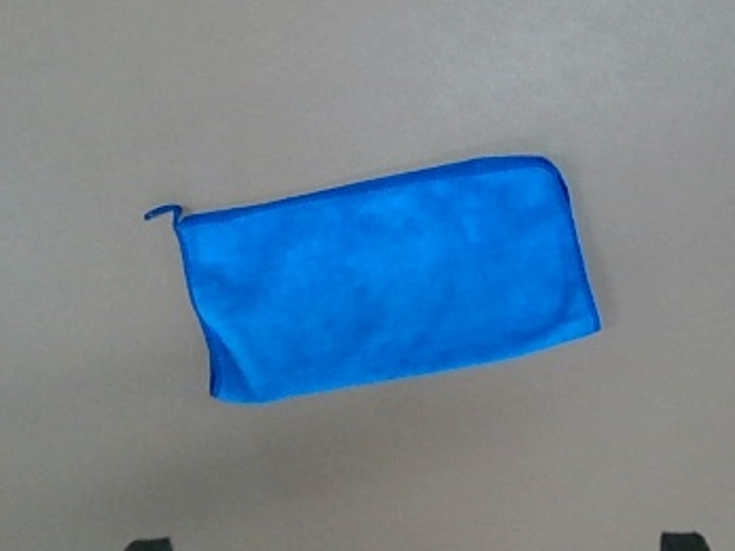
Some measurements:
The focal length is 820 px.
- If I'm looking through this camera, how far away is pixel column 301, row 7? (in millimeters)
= 592
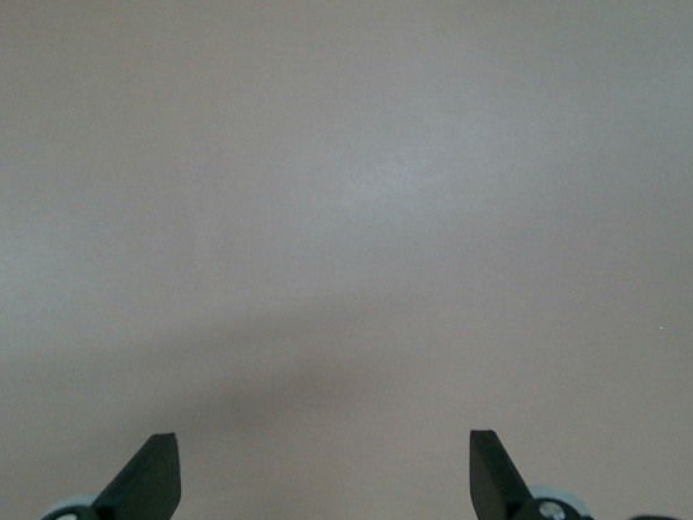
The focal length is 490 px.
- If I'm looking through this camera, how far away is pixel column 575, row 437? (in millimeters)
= 644
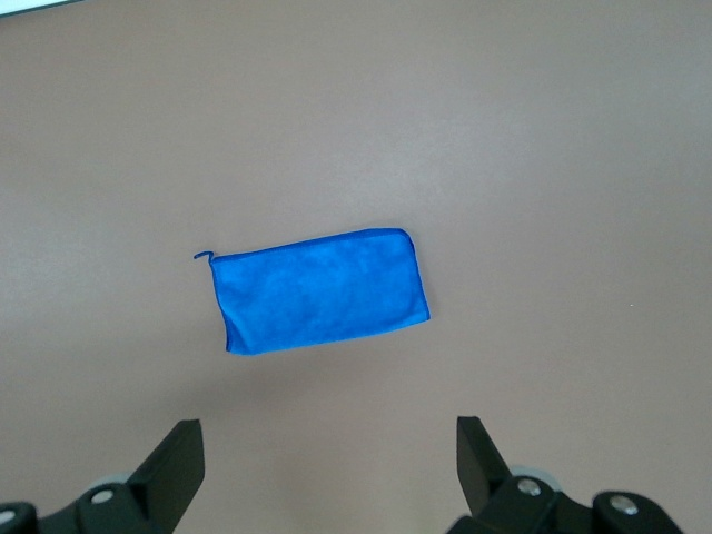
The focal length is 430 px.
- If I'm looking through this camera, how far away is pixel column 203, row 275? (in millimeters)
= 613
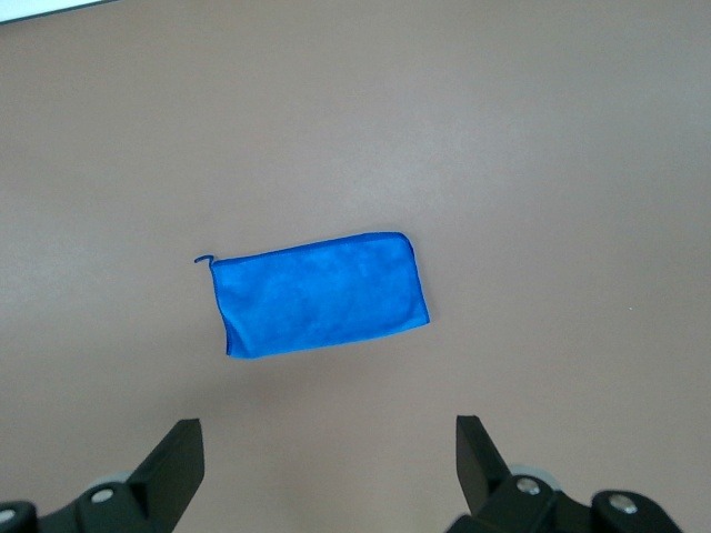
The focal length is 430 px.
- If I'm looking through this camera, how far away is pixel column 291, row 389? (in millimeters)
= 634
